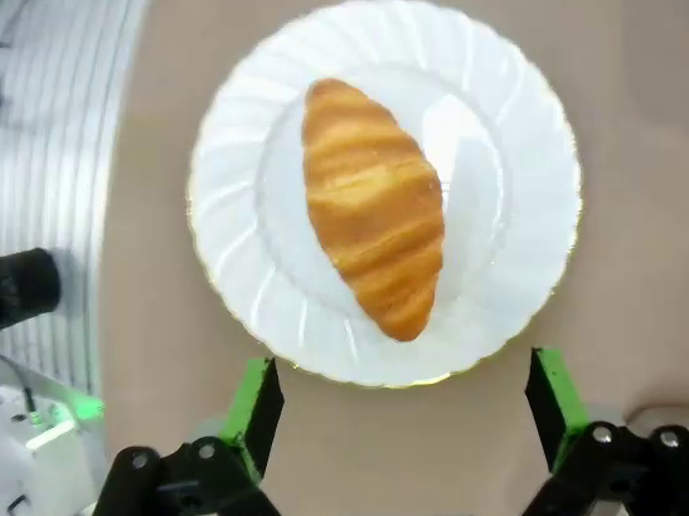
Of two statements, 'the white plate at (x=484, y=115) is left of the centre' and 'the white plate at (x=484, y=115) is right of the centre', which is true, the first or the second? Return JSON.
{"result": "the second"}
If I'm setting the white plate at (x=484, y=115) down, will it need less room than the golden-brown ridged croissant at (x=372, y=184)? Return JSON.
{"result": "no"}
Does moving the white plate at (x=484, y=115) to the image centre require increasing its x-coordinate? Return JSON.
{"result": "no"}
